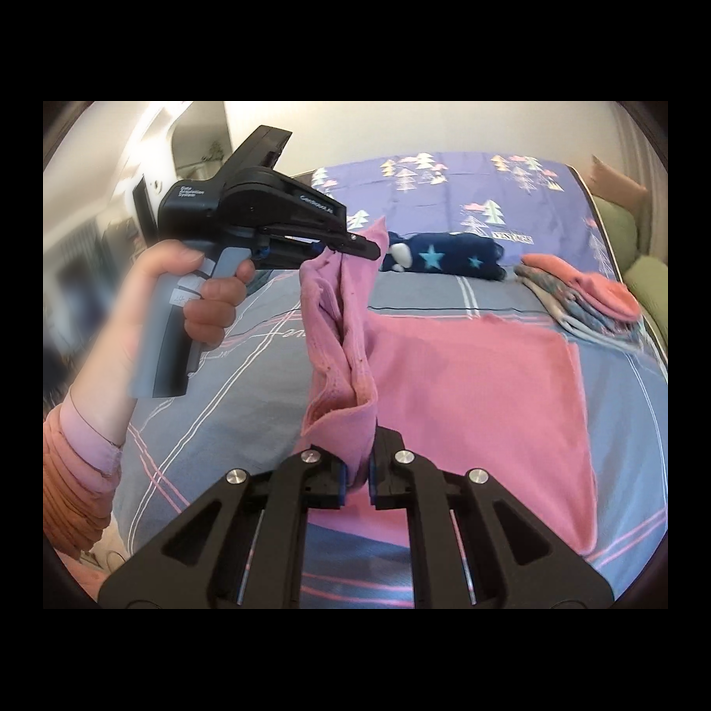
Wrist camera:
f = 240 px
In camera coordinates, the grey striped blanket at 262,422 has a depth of 8.9 inches.
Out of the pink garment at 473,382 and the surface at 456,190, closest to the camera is the pink garment at 473,382.
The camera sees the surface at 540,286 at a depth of 12.7 inches.
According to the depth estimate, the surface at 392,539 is 4.7 inches from the camera.
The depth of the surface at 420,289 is 15.7 inches.
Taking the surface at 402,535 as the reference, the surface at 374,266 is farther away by 3.4 inches.
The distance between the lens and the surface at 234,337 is 21.1 inches.
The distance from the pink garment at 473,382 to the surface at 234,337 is 20.8 inches.
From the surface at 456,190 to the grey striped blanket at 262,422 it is 42.7 inches.
